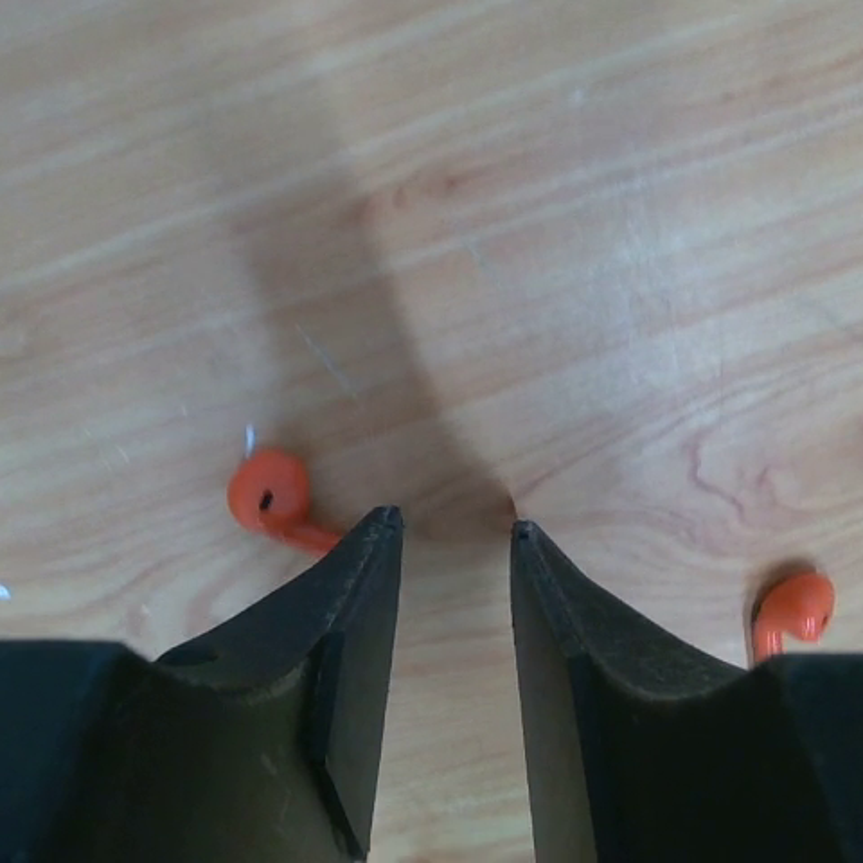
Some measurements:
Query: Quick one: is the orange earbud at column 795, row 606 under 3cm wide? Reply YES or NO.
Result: YES
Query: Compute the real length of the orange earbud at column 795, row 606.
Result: 2cm
